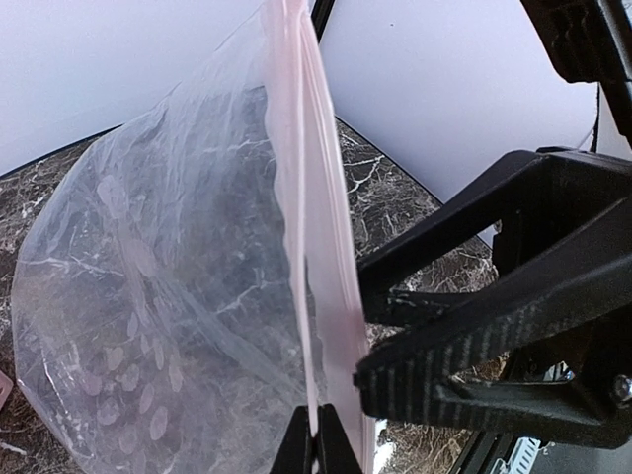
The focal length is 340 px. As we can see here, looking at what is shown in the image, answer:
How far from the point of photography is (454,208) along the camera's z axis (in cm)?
9.5

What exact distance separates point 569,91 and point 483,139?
200 mm

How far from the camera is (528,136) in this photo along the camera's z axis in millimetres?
510

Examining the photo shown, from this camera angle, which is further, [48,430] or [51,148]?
[51,148]

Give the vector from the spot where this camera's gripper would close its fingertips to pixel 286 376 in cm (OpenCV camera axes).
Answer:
(-2.5, 9.4, 25.2)

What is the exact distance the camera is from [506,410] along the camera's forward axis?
6.1cm

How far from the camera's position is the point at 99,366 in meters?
0.286

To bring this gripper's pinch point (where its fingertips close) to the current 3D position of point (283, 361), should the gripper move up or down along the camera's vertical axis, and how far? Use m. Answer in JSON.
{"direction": "down", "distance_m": 0.080}

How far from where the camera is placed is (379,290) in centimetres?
10.1

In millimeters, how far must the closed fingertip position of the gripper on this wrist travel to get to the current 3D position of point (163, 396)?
269

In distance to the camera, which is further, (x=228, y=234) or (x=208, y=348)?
(x=228, y=234)

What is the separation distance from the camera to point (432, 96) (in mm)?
612

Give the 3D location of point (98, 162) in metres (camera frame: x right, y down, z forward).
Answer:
(-0.317, -0.115, 0.438)

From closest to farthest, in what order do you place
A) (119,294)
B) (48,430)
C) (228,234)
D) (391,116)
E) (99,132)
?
(48,430) → (119,294) → (228,234) → (99,132) → (391,116)

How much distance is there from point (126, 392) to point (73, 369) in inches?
2.52

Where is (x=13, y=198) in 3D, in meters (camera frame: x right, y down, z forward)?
(-0.422, -0.057, 0.356)

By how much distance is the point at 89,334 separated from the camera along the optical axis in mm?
302

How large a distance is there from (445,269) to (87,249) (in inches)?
20.47

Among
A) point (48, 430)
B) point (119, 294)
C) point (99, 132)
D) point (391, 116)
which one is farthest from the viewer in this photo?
point (391, 116)

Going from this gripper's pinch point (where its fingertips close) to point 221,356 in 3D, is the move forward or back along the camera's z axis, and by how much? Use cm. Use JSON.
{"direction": "forward", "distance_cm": 24.5}

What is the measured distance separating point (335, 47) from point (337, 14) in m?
0.083

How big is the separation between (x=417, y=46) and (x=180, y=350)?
0.663m

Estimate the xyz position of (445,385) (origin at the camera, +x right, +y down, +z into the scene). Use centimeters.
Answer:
(3.0, 3.2, 6.4)

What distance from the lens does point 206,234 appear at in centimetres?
41.9

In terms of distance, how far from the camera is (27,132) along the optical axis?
383 mm

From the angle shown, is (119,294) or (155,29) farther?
(155,29)

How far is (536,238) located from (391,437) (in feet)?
1.050
